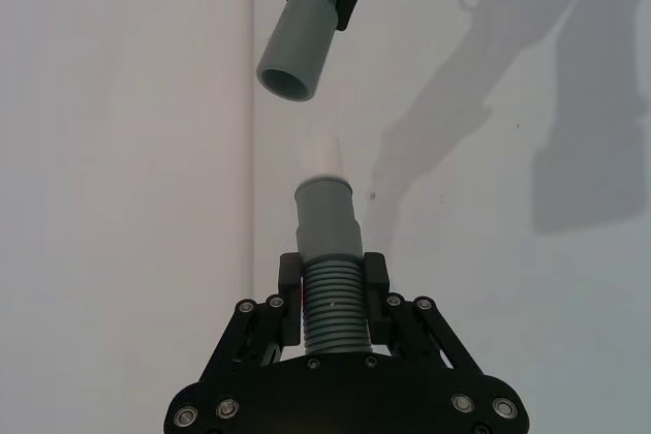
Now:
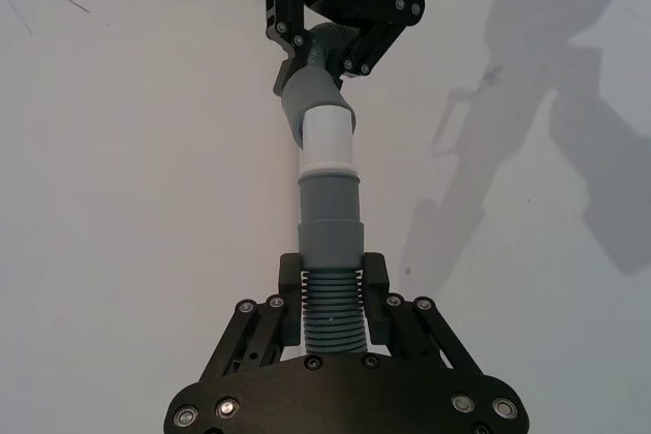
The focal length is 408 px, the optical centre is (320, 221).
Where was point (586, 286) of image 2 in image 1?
[572, 226]
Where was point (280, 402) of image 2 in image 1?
on the gripper
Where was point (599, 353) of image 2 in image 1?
[576, 299]
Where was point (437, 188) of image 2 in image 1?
[416, 101]
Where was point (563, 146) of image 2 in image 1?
[569, 60]
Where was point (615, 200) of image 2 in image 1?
[619, 131]
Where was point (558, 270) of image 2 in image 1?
[544, 205]
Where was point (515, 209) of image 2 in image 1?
[503, 132]
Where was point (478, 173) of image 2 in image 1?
[465, 86]
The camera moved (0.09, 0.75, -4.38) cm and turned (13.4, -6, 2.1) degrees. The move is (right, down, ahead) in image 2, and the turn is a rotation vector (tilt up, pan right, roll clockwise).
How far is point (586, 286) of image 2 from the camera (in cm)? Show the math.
In image 1: (572, 226)
Lens distortion: small
Without the rotation = (572, 226) rotated by (-13.4, 6, -2.1) degrees = (646, 316)
Shift in x = 646 - 586 = 60 px
Pixels from centre = 646 - 320 = 326 px
Depth = (focal length * move right - pixels from centre * move ahead) / shift = (408 * 0.09 - 326 * (-4.38)) / 60 = (36.72 - (-1427.88)) / 60 = 1464.6 / 60 = 24.4 cm
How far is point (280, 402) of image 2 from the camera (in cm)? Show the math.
In image 1: it moves with the camera, so can't triangulate
Depth by eye: about 10.4 cm
